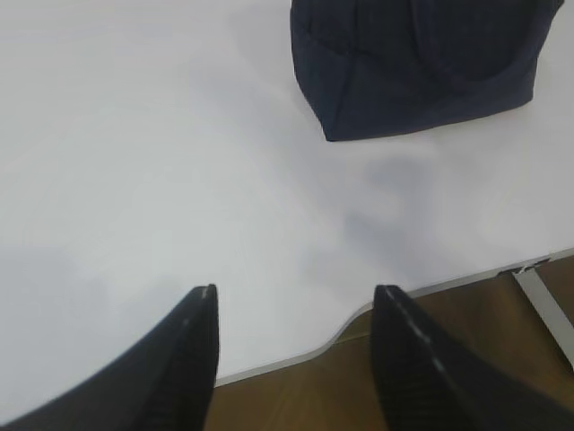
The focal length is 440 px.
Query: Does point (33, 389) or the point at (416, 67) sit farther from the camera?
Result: point at (416, 67)
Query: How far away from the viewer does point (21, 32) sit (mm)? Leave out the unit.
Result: 537
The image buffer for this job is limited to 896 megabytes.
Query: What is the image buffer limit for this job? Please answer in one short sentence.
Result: The image buffer limit is 896 megabytes.
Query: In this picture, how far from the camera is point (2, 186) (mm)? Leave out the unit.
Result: 392
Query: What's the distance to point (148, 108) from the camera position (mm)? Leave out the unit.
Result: 467
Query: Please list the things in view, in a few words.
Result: Dark fabric item, white surface, two black gripper fingers, brown floor
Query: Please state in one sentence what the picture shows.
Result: The picture shows a dark fabric item lying on a white surface, with two black gripper fingers at the lower edge and a brown floor beyond the surface.
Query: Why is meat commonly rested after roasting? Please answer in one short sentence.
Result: Resting helps the meat retain its juices when it is cut.
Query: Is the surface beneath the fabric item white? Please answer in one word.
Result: Yes
